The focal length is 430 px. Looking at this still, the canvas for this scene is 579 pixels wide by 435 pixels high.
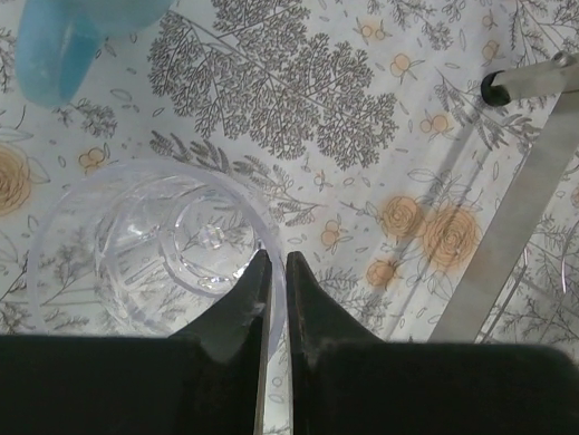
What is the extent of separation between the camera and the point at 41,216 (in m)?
0.228

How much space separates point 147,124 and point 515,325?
0.291 m

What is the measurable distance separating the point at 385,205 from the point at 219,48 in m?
0.140

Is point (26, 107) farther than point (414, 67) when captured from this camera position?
No

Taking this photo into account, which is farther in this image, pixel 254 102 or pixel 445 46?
pixel 445 46

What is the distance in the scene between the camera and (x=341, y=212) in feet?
0.899

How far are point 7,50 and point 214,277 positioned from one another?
6.17 inches

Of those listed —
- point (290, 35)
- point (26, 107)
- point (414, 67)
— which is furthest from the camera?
point (414, 67)

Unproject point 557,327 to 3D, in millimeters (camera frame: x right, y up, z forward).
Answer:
(205, -84, 333)

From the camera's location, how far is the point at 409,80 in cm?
27.6

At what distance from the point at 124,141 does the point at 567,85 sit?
0.249 m

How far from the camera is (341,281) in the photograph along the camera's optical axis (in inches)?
11.01

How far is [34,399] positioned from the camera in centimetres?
3.1

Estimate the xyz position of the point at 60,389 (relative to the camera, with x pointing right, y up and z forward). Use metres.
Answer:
(-0.017, -0.013, 0.032)

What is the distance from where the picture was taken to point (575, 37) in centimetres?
30.6

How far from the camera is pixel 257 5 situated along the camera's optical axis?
0.804 ft

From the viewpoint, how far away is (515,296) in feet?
1.045

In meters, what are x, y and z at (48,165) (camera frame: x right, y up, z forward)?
(-0.128, 0.028, 0.227)

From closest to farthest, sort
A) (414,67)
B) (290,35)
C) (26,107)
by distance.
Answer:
(26,107) < (290,35) < (414,67)

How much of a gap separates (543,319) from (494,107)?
16.4 centimetres

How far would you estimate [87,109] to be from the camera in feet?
0.749

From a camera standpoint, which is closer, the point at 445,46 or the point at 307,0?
the point at 307,0

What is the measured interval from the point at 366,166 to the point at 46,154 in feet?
0.605
